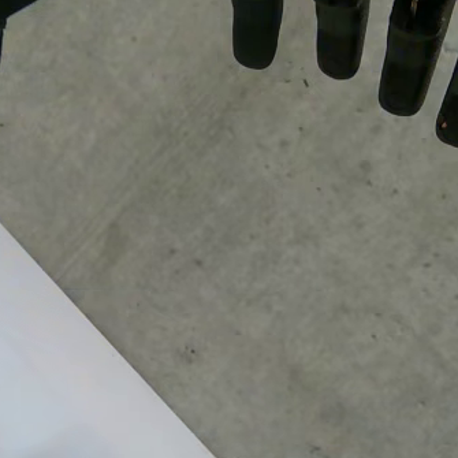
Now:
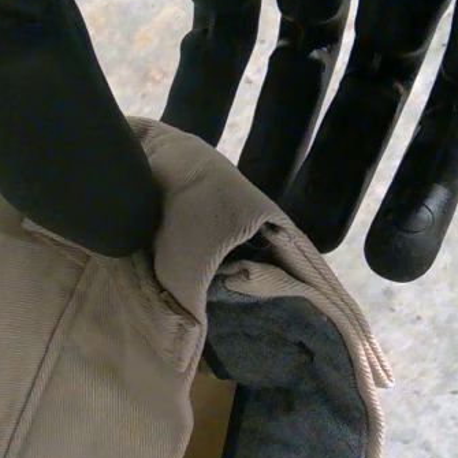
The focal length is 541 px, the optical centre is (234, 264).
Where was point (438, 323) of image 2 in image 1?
[414, 196]
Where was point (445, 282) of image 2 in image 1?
[424, 154]
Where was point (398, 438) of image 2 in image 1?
[371, 310]
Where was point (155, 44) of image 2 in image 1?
out of view
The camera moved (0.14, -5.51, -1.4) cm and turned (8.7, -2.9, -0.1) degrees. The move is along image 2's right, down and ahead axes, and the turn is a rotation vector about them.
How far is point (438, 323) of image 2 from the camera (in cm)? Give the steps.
Same point in image 1: (414, 196)
Lens distortion: small
Corrected for the turn = (414, 196) rotated by (-8.7, 2.9, 0.1) degrees = (444, 278)
Parallax in y = 278 − 323 = -45 px
Pixels from centre = 278 − 264 = 14 px
Depth = (focal length × move down − pixels from centre × move ahead) ÷ parallax = (541 × (-5.51) − 14 × (-1.4)) ÷ (-45) = (-2980.91 − (-19.6)) ÷ (-45) = -2961.31 ÷ (-45) = 65.8 cm
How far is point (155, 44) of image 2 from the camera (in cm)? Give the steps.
Same point in image 1: out of view, so can't triangulate
Depth ≈ 79.0 cm
